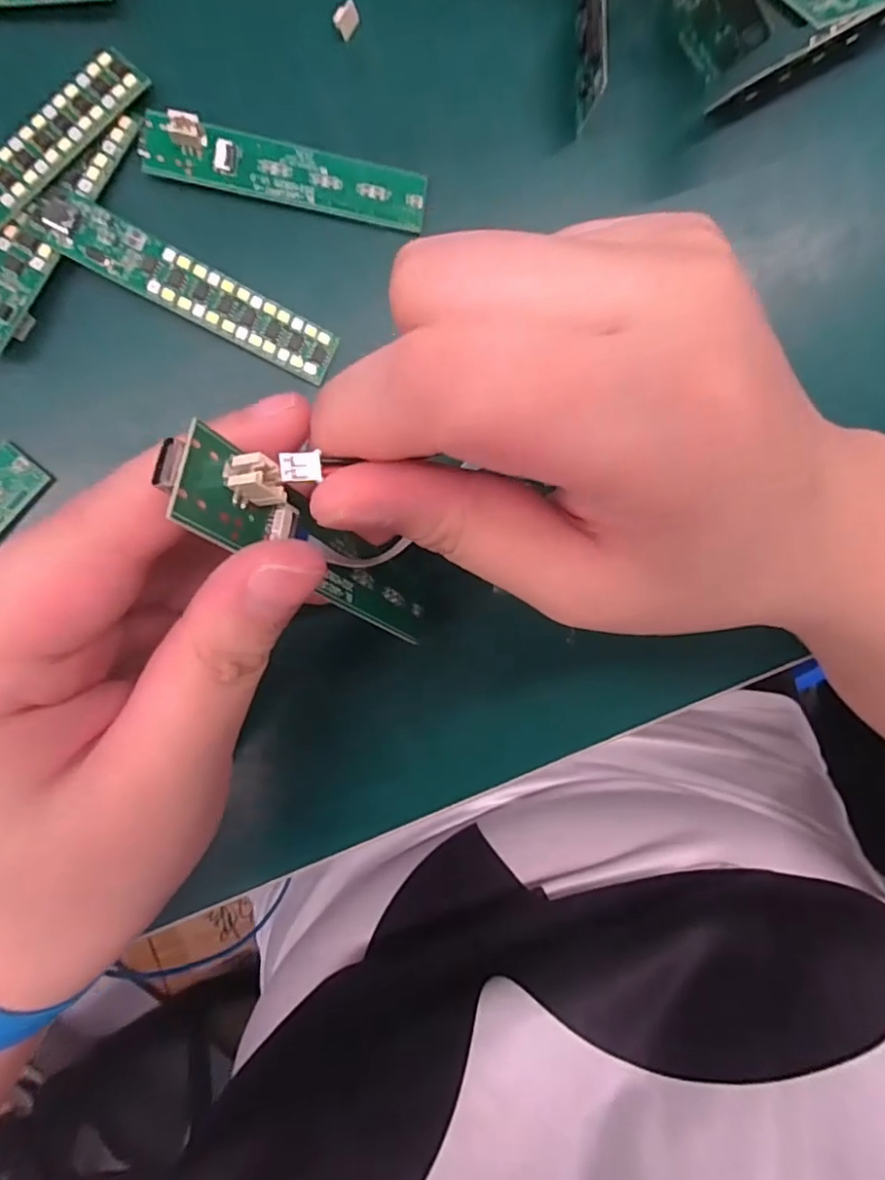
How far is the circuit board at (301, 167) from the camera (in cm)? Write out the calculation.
Edge pixels: (141, 138), (425, 203)
True size ≈ 8.8 cm
Size in the image = √((425 - 141)² + (203 - 138)²) = 291 px
Focal length ≈ 590 px
Depth = focal length × true size / size in the image = 590 × 8.8 / 291 = 17.8 cm
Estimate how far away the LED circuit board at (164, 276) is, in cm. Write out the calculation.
Edge pixels: (34, 204), (329, 365)
True size ≈ 10.1 cm
Size in the image = √((329 - 34)² + (365 - 204)²) = 336 px
Depth = focal length × true size / size in the image = 590 × 10.1 / 336 = 17.7 cm
